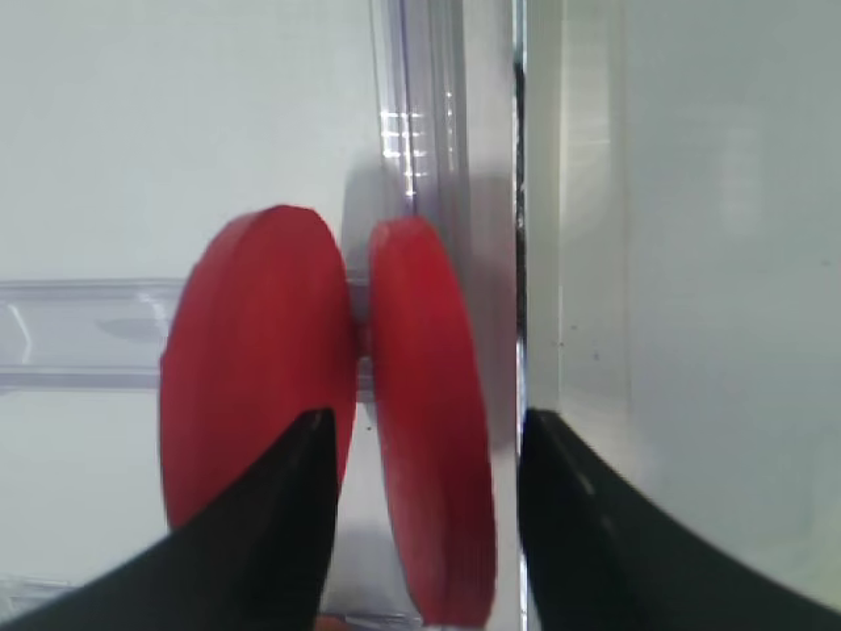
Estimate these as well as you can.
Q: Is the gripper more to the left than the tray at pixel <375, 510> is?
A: no
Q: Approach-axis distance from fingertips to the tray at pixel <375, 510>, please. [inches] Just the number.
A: 2.3
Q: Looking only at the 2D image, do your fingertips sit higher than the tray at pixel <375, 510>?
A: yes
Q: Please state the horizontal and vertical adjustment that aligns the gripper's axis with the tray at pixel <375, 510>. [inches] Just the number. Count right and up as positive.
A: -0.6, -2.7
